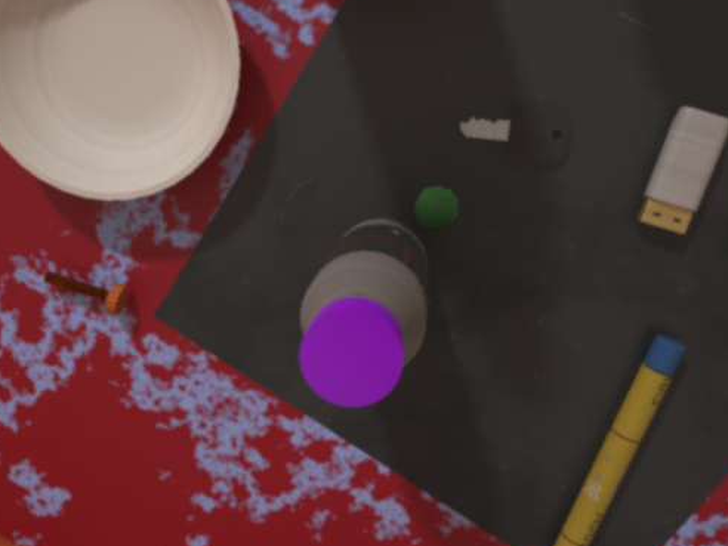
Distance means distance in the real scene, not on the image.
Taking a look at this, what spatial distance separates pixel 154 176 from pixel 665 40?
0.222m

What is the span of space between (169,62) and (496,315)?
184mm

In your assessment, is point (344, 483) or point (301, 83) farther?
point (344, 483)

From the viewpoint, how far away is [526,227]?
12.79 inches

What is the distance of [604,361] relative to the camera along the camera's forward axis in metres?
0.335

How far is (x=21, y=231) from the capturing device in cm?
34.7

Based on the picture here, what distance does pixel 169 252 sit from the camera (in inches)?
13.48

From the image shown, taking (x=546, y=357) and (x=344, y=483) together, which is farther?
(x=344, y=483)

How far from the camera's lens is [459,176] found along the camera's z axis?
0.323m

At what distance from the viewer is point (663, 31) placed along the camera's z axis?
0.303m

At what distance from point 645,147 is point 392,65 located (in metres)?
0.114

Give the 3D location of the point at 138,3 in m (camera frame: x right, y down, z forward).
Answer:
(-0.097, -0.115, 0.315)

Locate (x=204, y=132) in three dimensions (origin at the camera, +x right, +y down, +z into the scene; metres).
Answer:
(-0.067, -0.060, 0.310)

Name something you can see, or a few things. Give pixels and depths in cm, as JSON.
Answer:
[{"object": "bottle", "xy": [364, 314], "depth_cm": 20.6}, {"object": "bolt", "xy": [82, 287], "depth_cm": 34.0}, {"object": "bowl", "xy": [101, 56], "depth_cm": 32.1}, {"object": "plug", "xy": [684, 169], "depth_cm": 30.3}, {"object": "marker", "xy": [613, 459], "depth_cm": 33.1}, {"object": "coin", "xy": [437, 207], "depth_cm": 32.5}]

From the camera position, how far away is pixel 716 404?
0.335m

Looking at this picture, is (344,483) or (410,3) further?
(344,483)

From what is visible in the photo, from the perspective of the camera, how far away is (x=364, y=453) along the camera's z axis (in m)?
0.356

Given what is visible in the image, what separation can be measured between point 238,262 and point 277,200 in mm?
35
